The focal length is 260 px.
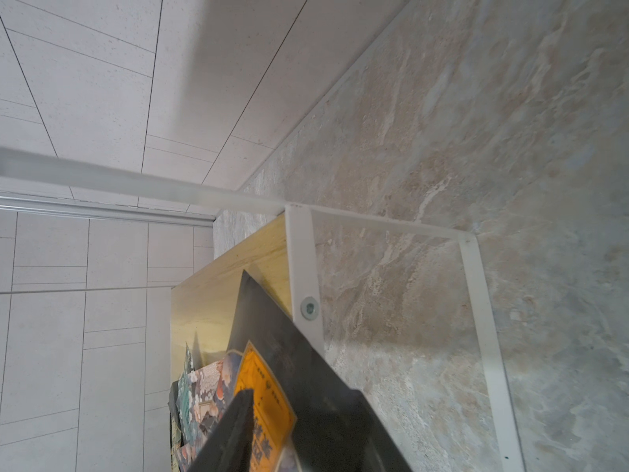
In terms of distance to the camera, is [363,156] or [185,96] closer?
[363,156]

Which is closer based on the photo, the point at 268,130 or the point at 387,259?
the point at 387,259

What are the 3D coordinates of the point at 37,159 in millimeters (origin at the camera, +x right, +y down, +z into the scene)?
(-66, -17, 59)

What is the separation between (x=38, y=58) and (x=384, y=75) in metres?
0.373

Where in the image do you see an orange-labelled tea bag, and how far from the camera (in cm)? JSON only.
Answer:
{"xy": [264, 393], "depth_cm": 9.6}

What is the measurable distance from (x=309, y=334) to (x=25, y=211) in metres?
0.816

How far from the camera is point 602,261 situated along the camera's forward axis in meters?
0.149

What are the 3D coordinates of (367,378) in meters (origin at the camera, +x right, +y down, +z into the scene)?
(0.055, 0.139, 0.274)

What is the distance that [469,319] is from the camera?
19.9 centimetres

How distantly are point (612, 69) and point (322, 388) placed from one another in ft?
0.688

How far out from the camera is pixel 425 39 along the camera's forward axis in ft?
0.793

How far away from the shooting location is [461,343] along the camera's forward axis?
0.202 meters

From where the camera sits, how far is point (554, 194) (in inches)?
6.58

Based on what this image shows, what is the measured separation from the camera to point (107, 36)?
27.0 centimetres

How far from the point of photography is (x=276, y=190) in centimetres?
45.3

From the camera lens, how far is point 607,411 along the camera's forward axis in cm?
14.3

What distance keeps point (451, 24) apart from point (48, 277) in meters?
0.846

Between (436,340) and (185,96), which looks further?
(185,96)
